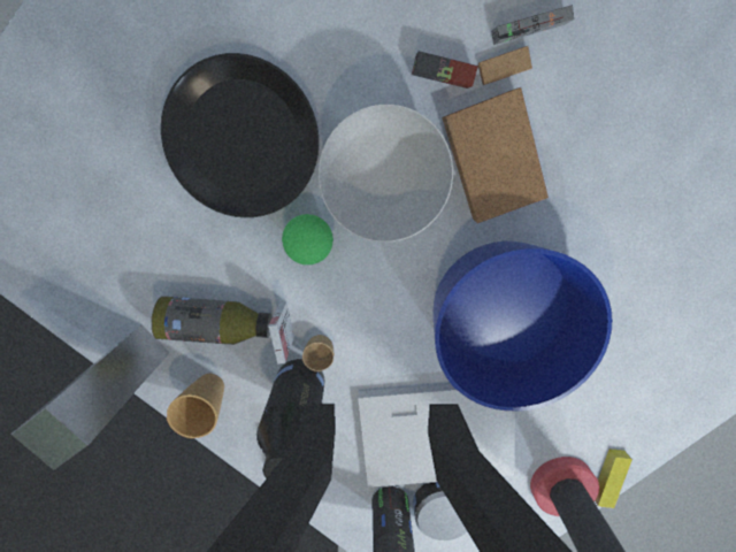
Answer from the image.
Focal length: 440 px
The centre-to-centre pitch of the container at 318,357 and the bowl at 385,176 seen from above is 23.1 cm.
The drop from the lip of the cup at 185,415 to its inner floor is 6.6 cm.
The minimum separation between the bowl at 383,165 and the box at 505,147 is 2.0 cm.
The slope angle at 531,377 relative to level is 82°.
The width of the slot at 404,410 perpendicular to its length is 1.6 cm.
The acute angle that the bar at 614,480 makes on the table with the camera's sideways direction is 82°.
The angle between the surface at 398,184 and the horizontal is 0°.
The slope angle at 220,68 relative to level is 29°.
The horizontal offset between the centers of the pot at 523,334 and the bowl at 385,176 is 22.3 cm.
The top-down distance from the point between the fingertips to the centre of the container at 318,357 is 18.5 cm.
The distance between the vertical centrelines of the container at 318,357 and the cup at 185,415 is 15.4 cm.
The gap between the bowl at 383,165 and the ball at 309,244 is 2.1 cm.
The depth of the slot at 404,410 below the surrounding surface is 0.5 cm.
